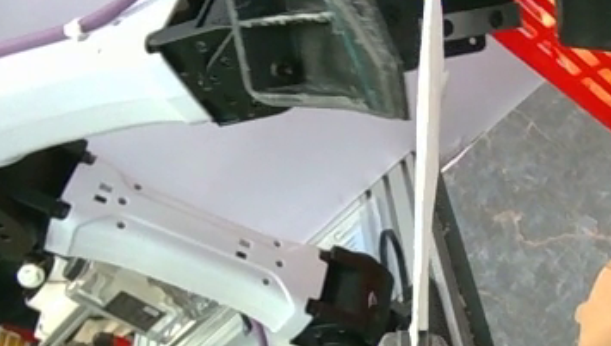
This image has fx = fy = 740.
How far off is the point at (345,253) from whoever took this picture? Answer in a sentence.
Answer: The camera is separated from the point at (345,253) by 599 millimetres.
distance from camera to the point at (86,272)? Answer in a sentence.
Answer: The point at (86,272) appears at a camera distance of 1070 millimetres.
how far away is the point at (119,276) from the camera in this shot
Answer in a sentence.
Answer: The camera sees the point at (119,276) at a depth of 1077 millimetres.
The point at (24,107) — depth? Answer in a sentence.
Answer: From where the picture was taken, the point at (24,107) is about 450 millimetres away.
